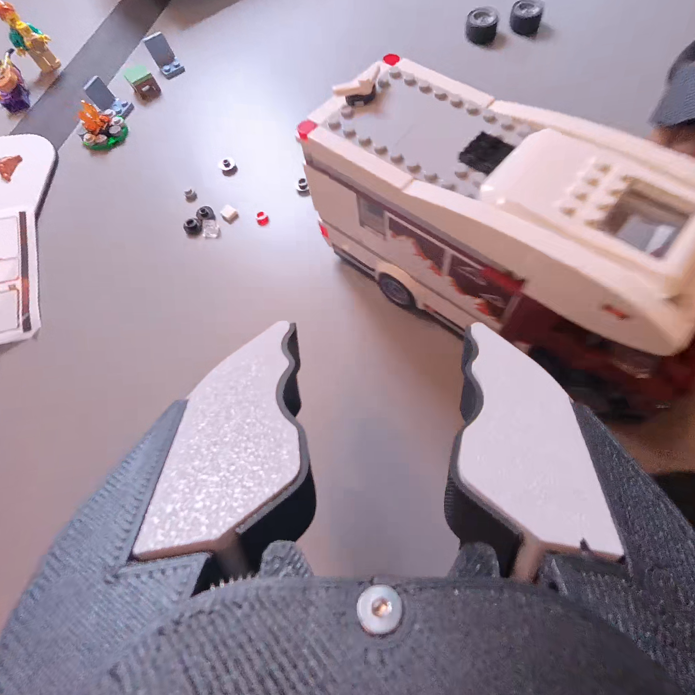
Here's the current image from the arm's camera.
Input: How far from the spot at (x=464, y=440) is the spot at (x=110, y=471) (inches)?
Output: about 7.4 inches
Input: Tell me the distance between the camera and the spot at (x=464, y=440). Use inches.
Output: about 3.1 inches
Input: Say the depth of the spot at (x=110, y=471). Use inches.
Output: about 7.7 inches
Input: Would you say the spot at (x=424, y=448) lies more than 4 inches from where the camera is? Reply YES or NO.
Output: YES
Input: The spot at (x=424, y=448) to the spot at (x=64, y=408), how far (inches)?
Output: about 7.4 inches
